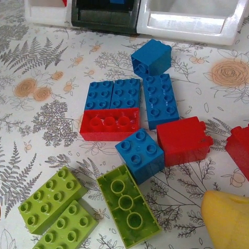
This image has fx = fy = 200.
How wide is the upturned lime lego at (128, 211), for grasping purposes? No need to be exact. 3 centimeters
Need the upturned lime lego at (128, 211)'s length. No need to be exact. 6 centimeters
